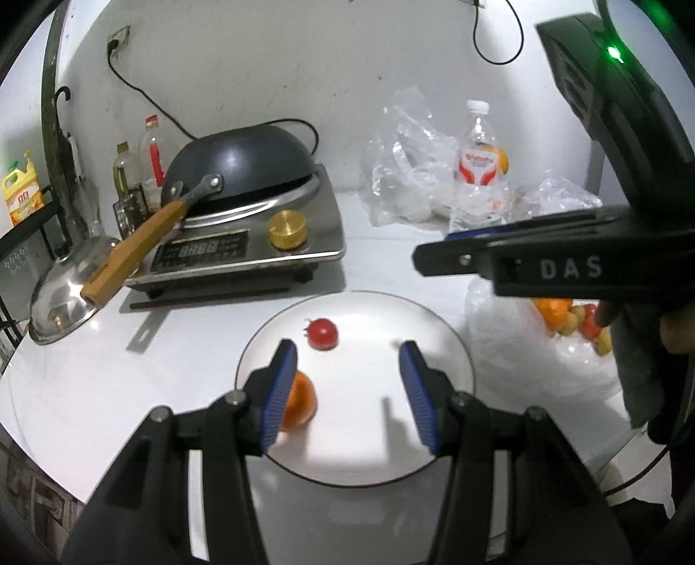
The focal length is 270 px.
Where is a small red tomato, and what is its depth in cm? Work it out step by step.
Location: (323, 334)
Edges: (306, 334), (338, 334)
Apparent span = 338 - 306 = 32 px
True span ≈ 2.7 cm
Depth = focal length × true span / apparent span = 270 × 2.7 / 32 = 22.8 cm
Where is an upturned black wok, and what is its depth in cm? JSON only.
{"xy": [243, 161], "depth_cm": 34.1}
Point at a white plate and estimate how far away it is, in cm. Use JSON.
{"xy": [369, 456], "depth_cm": 14.5}
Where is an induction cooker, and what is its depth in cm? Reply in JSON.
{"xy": [243, 248], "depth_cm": 26.3}
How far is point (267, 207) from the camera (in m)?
0.320
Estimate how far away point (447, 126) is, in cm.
57.1
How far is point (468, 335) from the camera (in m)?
0.239
